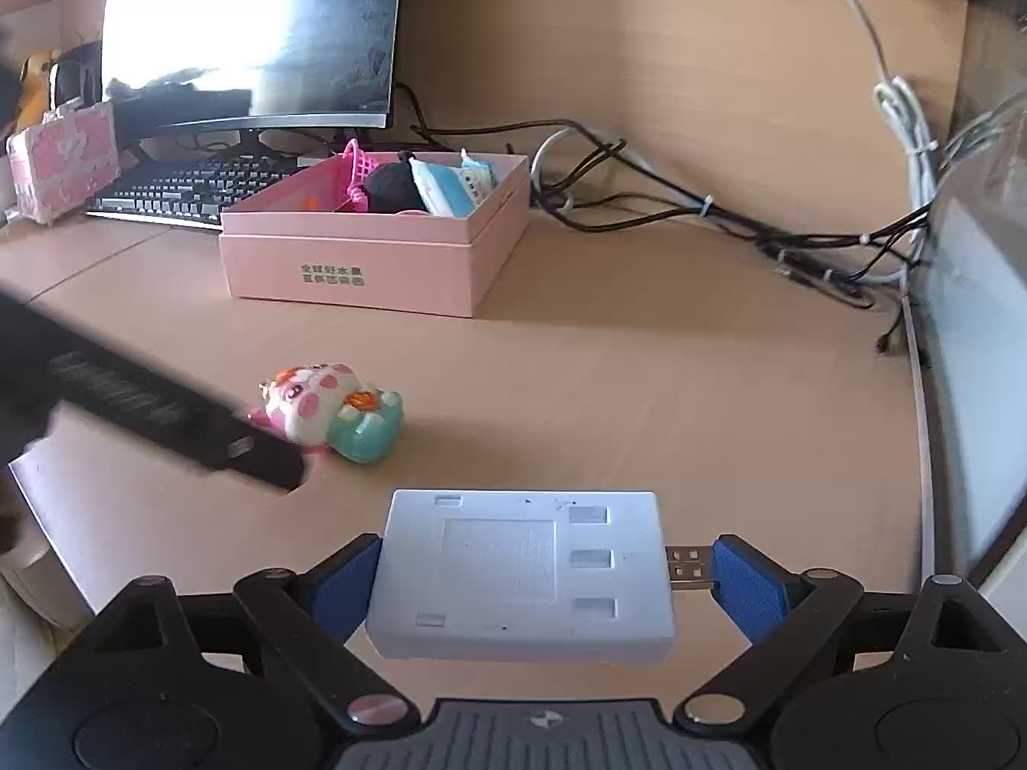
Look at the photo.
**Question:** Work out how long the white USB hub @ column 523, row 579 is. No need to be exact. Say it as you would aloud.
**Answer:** seven centimetres

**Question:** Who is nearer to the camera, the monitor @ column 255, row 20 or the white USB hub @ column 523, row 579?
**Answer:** the white USB hub

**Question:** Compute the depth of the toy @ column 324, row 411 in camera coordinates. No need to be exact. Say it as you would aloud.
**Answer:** twenty-four centimetres

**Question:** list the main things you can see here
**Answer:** monitor, keyboard, open pink box, pink case, small colorful figurine, cables, white usb device, black gripper

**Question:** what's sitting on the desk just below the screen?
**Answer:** a black keyboard is on the desk under the monitor.

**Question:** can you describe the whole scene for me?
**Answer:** a gripper with blue pads is holding a white device with a usb plug over a light wooden desk. a small colorful figurine lies on the desk, with an open pink box of odds and ends behind it. there's a monitor and keyboard at the back left and a tangle of cables along the back right.

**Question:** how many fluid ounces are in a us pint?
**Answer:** there are 16 us fluid ounces in a us pint.

